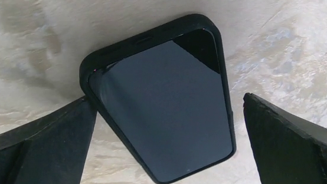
The phone case at [152, 34] lies ahead of the gripper tips, along the gripper axis, by 2 cm.
